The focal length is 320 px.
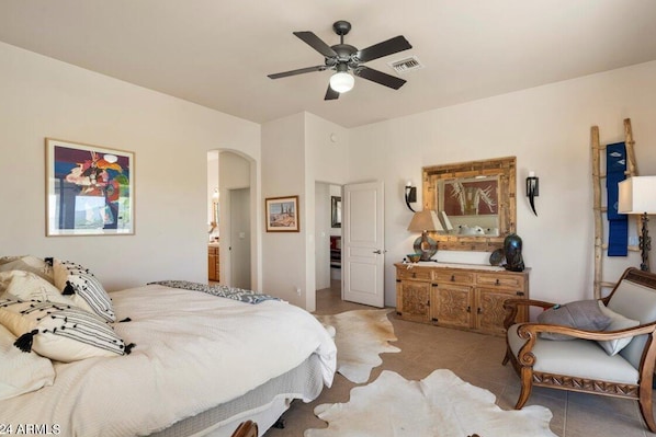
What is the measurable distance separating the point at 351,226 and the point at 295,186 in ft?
4.07

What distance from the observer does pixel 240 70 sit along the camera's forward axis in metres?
3.53

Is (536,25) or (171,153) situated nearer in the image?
(536,25)

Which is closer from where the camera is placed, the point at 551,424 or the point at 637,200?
the point at 551,424

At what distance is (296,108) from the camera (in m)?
4.75

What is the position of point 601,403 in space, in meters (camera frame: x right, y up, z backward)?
(2.06, -1.39, -2.39)

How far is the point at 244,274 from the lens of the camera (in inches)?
254

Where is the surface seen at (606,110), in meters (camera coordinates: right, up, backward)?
(3.12, 1.22, -3.55)

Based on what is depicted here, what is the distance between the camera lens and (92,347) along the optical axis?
1.49m

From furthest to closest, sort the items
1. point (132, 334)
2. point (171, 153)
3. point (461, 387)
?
1. point (171, 153)
2. point (461, 387)
3. point (132, 334)

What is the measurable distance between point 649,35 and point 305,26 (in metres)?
3.10

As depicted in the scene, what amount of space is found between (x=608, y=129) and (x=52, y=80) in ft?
19.6

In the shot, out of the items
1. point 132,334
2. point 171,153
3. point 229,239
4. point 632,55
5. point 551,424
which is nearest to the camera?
point 132,334

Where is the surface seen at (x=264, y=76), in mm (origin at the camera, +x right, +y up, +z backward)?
(-719, 1632, -3667)

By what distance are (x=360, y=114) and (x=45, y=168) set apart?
3.91m

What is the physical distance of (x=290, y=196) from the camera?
5.01 meters

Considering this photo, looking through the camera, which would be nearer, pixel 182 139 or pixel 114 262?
pixel 114 262

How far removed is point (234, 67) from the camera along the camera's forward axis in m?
3.45

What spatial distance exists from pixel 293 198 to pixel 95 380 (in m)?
3.77

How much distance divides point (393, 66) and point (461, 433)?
3285mm

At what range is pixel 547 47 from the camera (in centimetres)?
304

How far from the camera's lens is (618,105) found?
3.49 metres

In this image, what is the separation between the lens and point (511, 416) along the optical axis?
7.30ft
